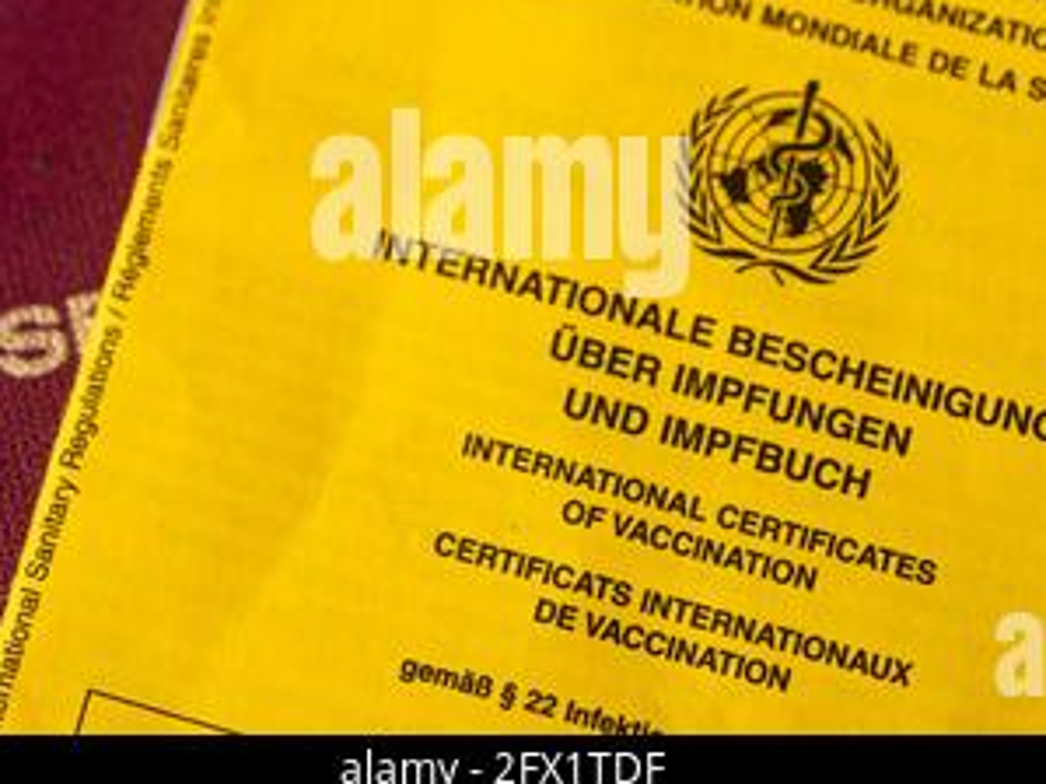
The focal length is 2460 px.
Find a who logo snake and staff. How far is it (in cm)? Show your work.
Pixel: (788, 183)
Edge pixels: (690, 148), (890, 222)
Span in pixels = √((890 − 690)² + (222 − 148)²) = 213 px
True span ≈ 1.7 cm
Depth = focal length × true span / span in pixels = 2460 × 1.7 / 213 = 19.6 cm
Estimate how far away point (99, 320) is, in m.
0.189
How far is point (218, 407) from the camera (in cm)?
18.8
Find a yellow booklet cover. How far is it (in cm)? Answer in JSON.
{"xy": [666, 302], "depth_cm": 19.0}
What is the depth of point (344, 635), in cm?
18.8
